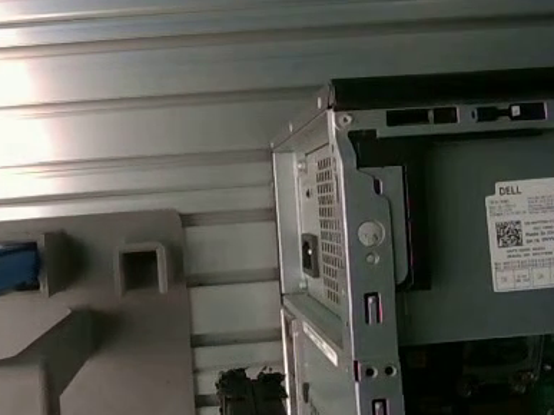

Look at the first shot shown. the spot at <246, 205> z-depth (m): 0.373
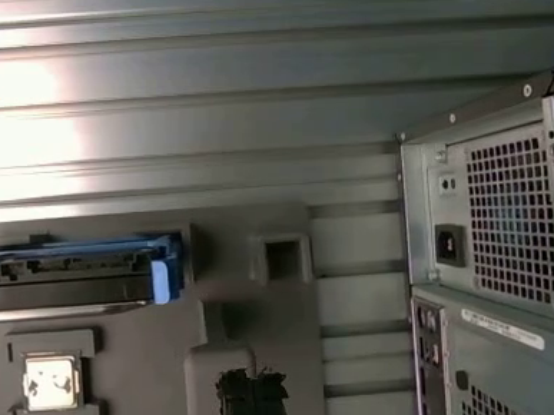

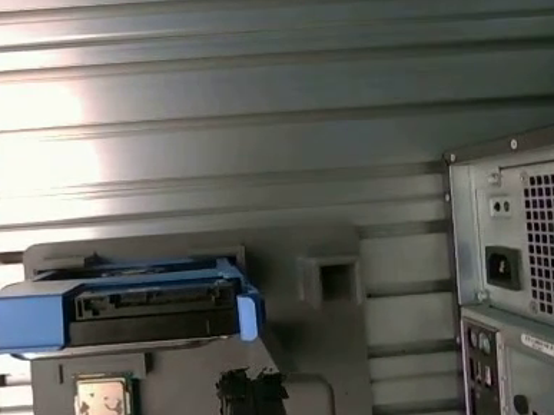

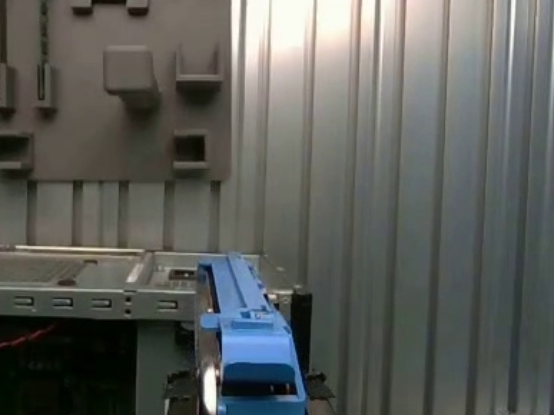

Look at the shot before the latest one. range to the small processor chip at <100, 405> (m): 0.340
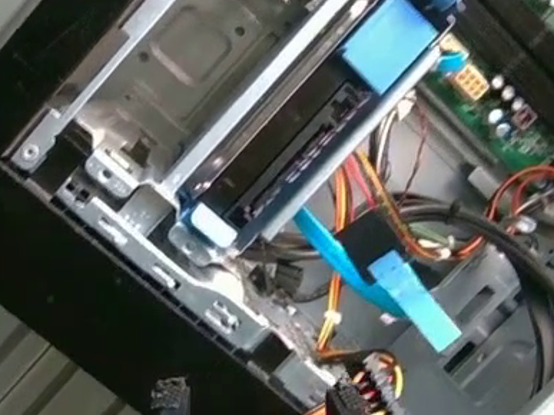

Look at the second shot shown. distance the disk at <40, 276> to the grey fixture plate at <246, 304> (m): 0.178
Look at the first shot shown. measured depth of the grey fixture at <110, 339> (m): 0.355
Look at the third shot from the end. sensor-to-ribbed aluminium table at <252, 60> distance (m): 0.373
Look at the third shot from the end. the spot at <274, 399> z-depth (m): 0.149
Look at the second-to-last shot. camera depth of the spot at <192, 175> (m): 0.484
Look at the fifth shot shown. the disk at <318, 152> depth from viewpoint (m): 0.195
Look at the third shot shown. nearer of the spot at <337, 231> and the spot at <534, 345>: spot at <534, 345>
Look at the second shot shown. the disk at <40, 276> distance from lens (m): 0.208
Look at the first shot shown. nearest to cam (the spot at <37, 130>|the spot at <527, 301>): spot at <527, 301>
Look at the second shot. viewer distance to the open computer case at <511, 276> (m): 0.288
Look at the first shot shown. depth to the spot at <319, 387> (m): 0.269
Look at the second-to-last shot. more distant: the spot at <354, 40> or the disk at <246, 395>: spot at <354, 40>
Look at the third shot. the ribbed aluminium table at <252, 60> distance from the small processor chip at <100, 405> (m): 0.240
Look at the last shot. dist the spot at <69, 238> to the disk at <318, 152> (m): 0.086
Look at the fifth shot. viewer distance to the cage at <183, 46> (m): 0.322
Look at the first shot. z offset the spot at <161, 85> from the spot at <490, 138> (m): 0.138
